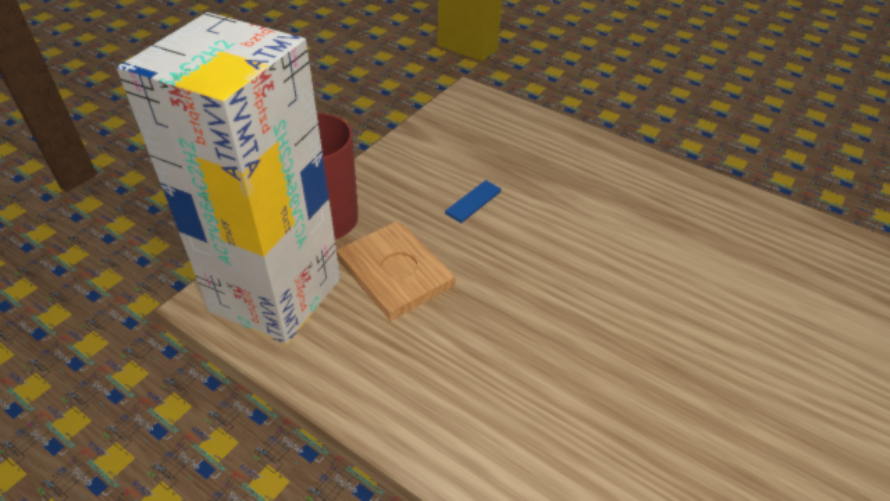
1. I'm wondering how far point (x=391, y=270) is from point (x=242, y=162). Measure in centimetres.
22.4 cm
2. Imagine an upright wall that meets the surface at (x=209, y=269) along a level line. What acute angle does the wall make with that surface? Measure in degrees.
0 degrees
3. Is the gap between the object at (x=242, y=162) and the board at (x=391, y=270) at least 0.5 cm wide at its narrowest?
yes
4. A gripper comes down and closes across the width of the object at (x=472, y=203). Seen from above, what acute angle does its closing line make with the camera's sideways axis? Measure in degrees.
40 degrees
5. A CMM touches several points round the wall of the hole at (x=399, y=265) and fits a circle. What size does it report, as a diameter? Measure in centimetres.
3.5 cm
